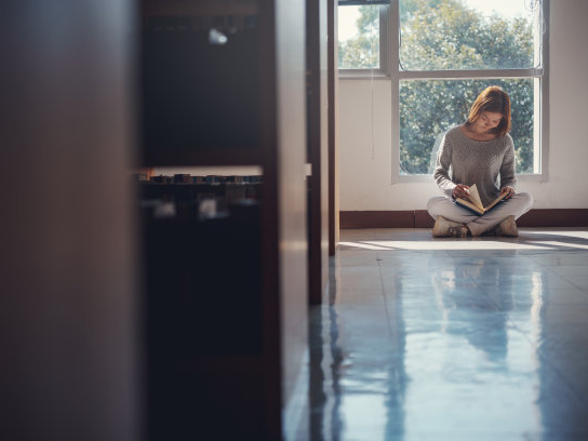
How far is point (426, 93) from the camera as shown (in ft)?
16.2

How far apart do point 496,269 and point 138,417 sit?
2307 mm

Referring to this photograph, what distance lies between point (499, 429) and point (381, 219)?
3.91 meters

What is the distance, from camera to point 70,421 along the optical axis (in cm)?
52

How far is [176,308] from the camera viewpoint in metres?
1.18

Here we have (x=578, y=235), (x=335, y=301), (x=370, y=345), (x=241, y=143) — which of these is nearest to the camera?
(x=241, y=143)

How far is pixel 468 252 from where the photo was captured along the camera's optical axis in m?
3.33

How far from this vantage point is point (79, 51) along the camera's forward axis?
52cm

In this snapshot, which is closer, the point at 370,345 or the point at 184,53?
the point at 184,53

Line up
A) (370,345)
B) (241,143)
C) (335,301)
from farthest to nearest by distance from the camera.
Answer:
(335,301), (370,345), (241,143)

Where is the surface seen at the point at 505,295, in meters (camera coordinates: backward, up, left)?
(-2.17, -0.26, -0.72)

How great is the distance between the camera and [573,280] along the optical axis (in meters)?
2.45

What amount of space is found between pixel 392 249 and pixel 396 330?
1814 mm

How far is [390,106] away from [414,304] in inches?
120

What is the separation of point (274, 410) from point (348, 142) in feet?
13.2

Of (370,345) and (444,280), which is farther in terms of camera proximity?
(444,280)

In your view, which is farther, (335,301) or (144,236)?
(335,301)

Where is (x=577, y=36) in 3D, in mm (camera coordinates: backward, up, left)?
(-4775, 1379, -2123)

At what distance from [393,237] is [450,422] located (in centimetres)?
312

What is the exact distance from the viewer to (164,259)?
44.1 inches

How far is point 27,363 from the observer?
1.54 ft

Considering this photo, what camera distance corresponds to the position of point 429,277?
2563mm

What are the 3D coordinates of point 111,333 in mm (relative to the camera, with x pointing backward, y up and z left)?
(-581, -102, 165)
